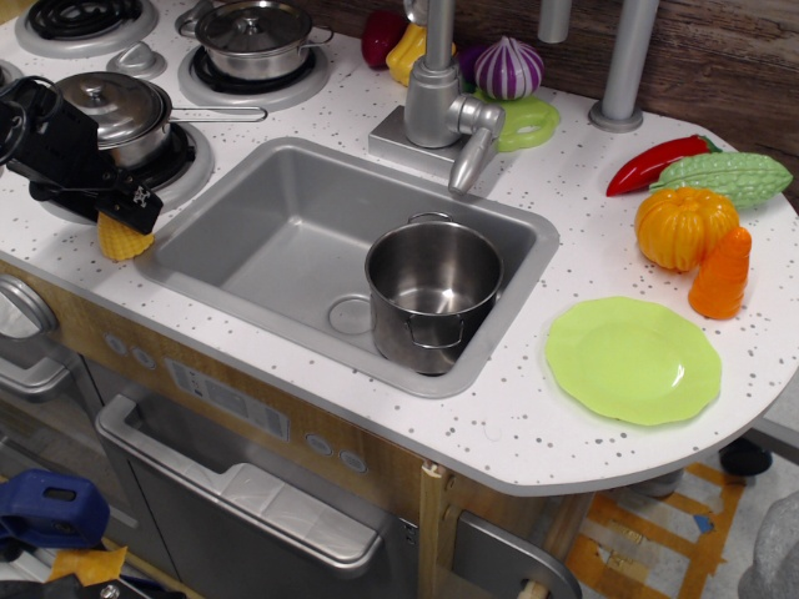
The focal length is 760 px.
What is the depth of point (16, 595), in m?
0.205
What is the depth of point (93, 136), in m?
0.473
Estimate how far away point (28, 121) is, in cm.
43.0
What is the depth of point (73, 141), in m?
0.463
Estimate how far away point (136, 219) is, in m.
0.491
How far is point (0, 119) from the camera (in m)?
0.422
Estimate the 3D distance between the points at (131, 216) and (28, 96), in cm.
9.0
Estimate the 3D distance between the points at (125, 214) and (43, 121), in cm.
7.1
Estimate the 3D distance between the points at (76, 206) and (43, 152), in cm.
7.8
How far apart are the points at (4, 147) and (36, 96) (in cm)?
3.5
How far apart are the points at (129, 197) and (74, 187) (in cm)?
3.3
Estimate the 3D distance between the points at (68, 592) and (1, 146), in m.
0.300
